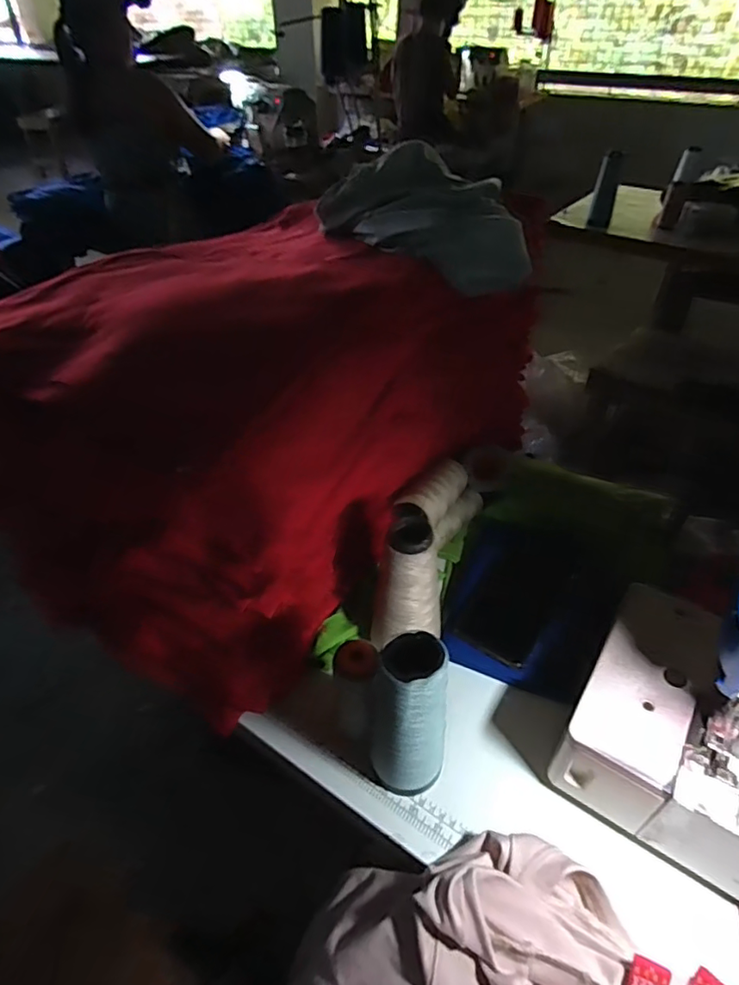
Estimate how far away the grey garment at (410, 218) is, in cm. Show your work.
Edges: (329, 189), (530, 278)
True span ≈ 27.7 cm
Span in pixels = √((530 − 329)² + (278 − 189)²) = 220 px
Focal length ≈ 550 px
Depth = focal length × true span / span in pixels = 550 × 27.7 / 220 = 69.2 cm
